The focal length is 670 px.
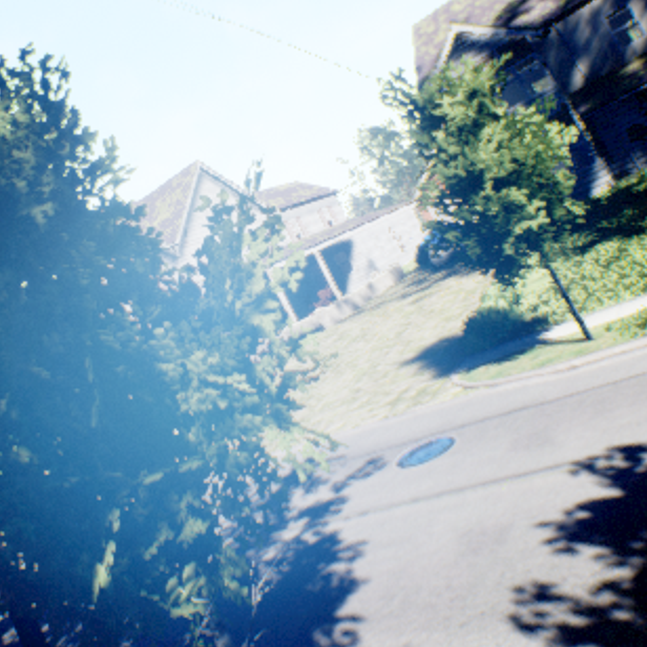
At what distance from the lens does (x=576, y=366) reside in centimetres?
1364

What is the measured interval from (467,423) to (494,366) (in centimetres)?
297

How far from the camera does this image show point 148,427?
5414 millimetres

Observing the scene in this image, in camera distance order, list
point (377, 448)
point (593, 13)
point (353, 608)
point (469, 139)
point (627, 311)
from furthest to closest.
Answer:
1. point (593, 13)
2. point (627, 311)
3. point (377, 448)
4. point (469, 139)
5. point (353, 608)

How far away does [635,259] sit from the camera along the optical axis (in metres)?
18.5

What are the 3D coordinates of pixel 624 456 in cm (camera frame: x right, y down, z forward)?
(360, 154, 932)

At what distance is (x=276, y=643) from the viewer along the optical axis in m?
8.66

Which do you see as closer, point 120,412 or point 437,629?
point 120,412

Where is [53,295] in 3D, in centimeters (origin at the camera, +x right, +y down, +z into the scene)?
(-182, -19, 429)

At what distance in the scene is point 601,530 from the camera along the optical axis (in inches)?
314

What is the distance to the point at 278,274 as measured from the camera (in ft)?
17.0

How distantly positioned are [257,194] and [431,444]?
37.7 meters

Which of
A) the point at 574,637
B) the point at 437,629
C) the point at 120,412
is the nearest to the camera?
the point at 120,412

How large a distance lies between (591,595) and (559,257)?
52.9 feet

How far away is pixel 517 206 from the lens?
13.7 meters

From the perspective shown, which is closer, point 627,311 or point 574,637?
point 574,637

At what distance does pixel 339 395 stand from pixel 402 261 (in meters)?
26.0

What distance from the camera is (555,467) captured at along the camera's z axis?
9.90 m

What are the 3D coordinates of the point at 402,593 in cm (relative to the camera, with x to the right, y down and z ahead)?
(81, 303, 851)

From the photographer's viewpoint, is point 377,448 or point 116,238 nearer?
point 116,238

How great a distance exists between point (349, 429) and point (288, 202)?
32520 millimetres

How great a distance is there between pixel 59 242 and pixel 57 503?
1.85 meters

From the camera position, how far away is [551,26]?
27865mm
